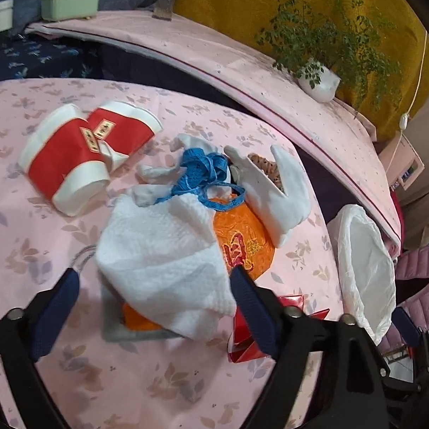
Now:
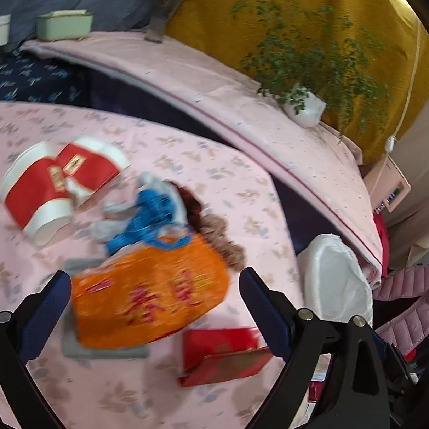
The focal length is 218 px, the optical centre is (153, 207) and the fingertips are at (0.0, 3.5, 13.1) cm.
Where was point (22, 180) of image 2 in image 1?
[49, 145]
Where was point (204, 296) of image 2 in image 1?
[256, 262]
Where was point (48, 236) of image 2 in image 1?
[79, 206]
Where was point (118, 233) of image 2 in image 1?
[160, 197]
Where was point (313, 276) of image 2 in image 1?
[345, 243]
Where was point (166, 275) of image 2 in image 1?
[220, 240]
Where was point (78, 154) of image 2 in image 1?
[107, 119]
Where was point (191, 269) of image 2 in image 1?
[243, 232]
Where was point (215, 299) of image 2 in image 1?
[263, 265]
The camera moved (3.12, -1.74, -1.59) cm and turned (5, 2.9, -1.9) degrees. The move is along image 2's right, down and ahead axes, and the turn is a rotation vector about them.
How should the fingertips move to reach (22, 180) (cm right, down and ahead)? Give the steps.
Same point in image 1: (49, 145)
Lens distortion: too large to triangulate
Depth ≈ 19.1 cm
Right of the camera ≈ -13.2 cm
Down from the camera ≈ -2.8 cm
From the fingertips = (right, down, depth) − fingertips = (-13.2, -2.8, 19.1) − (0.0, 3.5, 13.1) = (-13.2, -6.3, 6.0) cm
Is that point where the fingertips would close? no
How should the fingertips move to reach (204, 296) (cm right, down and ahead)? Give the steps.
Same point in image 1: (256, 262)
Lens distortion: too large to triangulate
Depth ≈ 17.8 cm
Right of the camera ≈ 4.5 cm
Down from the camera ≈ 7.8 cm
From the fingertips = (right, down, depth) − fingertips = (4.5, 7.8, 17.8) − (0.0, 3.5, 13.1) = (4.5, 4.3, 4.7) cm
Is that point where the fingertips would close? no
